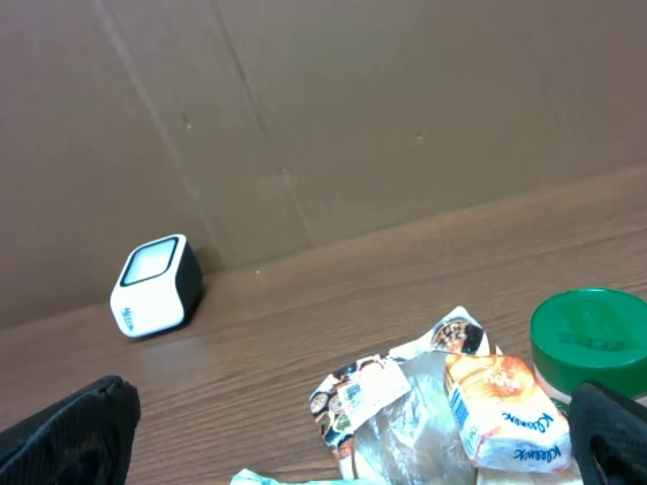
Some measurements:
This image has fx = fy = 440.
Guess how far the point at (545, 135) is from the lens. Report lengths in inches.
21.6 inches
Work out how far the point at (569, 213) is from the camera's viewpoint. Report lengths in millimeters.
488 millimeters
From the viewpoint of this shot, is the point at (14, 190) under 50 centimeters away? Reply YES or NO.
NO
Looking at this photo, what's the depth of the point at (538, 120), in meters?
0.544 meters
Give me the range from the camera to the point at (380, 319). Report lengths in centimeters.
43.9 centimeters
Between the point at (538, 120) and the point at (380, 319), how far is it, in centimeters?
34.1 centimeters
